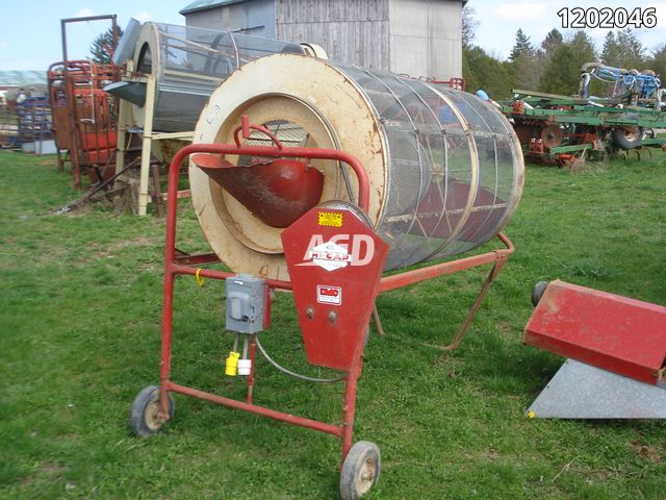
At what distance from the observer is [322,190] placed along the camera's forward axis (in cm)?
344

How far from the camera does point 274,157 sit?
3215 millimetres

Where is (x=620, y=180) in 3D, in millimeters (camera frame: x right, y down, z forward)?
(6008, -1445, 13555)

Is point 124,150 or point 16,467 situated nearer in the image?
point 16,467

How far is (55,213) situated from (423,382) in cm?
776

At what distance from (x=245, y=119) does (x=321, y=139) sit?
0.49 m

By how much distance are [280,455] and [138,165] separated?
8158 millimetres

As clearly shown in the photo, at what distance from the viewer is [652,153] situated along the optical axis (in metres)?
18.7

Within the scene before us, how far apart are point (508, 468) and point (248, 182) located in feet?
6.43

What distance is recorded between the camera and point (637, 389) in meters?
3.65

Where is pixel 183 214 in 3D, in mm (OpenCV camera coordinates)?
(-2340, -563, 10172)

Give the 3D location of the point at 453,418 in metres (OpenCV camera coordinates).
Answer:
(0.72, 1.00, 3.88)

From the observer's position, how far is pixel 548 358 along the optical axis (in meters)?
4.66

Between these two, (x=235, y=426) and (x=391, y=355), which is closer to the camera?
(x=235, y=426)

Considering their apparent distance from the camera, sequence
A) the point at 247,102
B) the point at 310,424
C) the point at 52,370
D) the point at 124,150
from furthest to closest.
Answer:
the point at 124,150 > the point at 52,370 > the point at 247,102 > the point at 310,424

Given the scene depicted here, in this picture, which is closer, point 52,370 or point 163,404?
point 163,404

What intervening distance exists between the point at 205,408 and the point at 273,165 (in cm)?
158

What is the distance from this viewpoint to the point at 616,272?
685 cm

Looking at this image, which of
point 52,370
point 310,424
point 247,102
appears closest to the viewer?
point 310,424

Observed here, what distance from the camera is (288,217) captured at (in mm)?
3469

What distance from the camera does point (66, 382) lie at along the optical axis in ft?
13.7

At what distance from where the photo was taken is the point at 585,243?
8344mm

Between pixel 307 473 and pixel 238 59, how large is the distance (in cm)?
858
